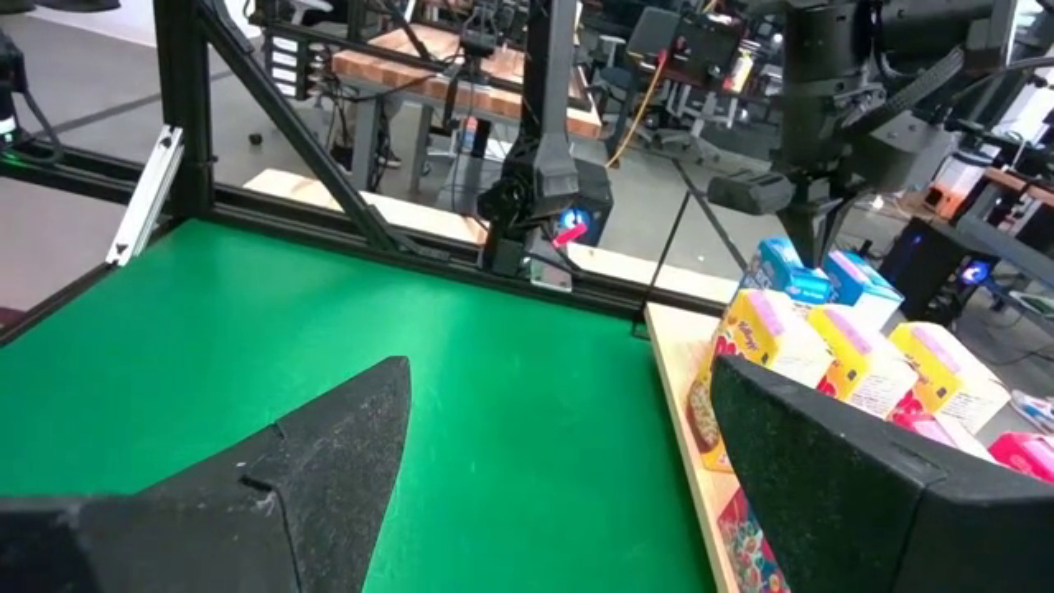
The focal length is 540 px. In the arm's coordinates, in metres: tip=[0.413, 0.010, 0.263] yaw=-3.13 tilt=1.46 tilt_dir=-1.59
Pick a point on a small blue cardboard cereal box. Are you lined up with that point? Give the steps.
Small blue cardboard cereal box: at (865, 290)
Where the gripper would land if it went straight down: below the image
Error right in the image ~ 0.312 m
Error up in the image ~ 0.316 m
Image right, in the arm's axes = (cos(yaw), sin(yaw)) = (cos(-3.13), sin(-3.13)) = (-1.000, -0.012)
Image up, in the arm's axes = (-sin(yaw), cos(yaw)) = (0.012, -1.000)
Move = error right * image right + error up * image up = 0.312 * (-1.000, -0.012) + 0.316 * (0.012, -1.000) = (-0.308, -0.320) m
New position = tip + move = (0.413, 0.010) + (-0.308, -0.320) = (0.105, -0.310) m
Distance to move = sqrt((-0.308)**2 + (-0.320)**2) = 0.444 m
Lined up (within 0.02 m)? 0.444 >= 0.02, so no
